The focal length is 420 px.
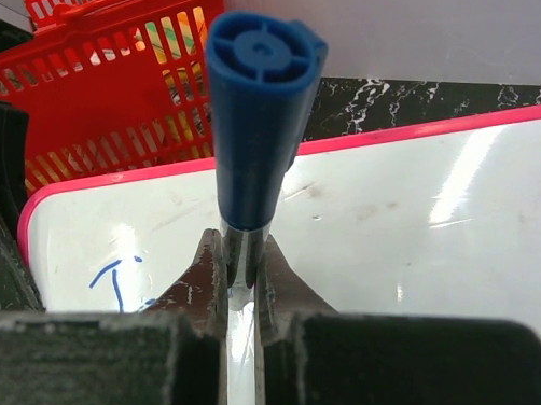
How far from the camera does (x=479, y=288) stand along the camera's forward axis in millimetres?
182

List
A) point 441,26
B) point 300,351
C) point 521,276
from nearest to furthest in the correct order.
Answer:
point 300,351 < point 521,276 < point 441,26

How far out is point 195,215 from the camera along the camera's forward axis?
0.675 feet

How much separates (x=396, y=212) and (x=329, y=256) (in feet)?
0.116

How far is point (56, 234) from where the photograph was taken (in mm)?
220

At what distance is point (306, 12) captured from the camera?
1.982ft

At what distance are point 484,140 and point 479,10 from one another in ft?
1.338

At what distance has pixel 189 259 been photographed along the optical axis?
0.204 metres

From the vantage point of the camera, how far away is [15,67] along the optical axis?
371mm

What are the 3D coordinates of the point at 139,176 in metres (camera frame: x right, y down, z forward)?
(-0.067, -0.014, 0.213)

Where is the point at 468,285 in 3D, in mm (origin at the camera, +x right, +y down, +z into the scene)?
(83, 35, 183)

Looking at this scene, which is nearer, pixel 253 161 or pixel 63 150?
pixel 253 161

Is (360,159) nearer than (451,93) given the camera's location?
Yes

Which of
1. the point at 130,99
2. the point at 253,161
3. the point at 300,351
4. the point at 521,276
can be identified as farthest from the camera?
the point at 130,99

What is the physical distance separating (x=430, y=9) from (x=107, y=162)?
437 mm

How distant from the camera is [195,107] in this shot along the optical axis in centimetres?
45.6

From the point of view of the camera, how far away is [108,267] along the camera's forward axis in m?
0.212

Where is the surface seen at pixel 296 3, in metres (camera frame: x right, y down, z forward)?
(0.038, -0.287, 0.601)

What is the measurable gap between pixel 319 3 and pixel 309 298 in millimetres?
581

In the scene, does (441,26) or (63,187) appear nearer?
(63,187)

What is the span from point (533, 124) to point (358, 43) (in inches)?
18.29

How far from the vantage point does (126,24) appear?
36.5 cm

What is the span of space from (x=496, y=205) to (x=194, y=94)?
340 millimetres
